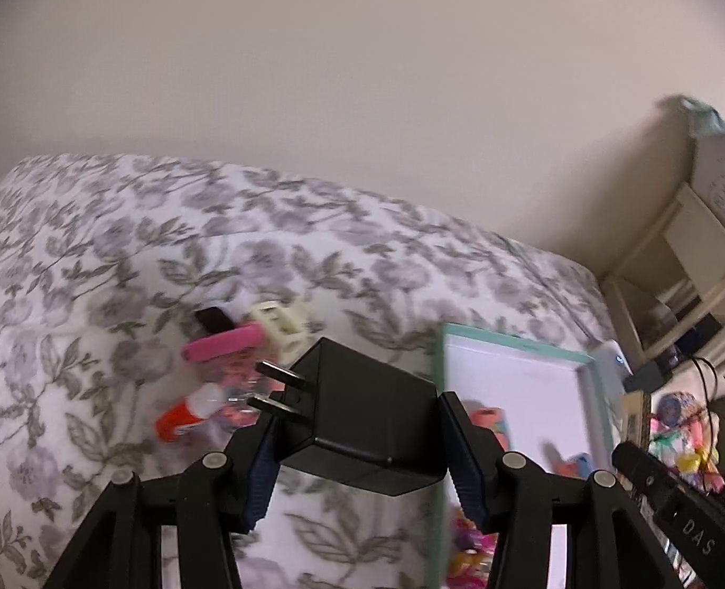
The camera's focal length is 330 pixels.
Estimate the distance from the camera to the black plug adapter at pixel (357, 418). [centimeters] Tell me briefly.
About 8.5 centimeters.
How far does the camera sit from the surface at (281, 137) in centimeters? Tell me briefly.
About 42.2 centimeters.
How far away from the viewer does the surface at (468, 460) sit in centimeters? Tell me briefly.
Roughly 7.8 centimeters from the viewpoint.
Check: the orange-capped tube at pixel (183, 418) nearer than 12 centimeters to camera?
no
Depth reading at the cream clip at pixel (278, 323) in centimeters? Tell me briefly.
Depth: 26.3 centimeters.
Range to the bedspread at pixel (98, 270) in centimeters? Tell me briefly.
Depth: 27.1 centimeters.
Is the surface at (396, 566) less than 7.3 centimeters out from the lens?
no
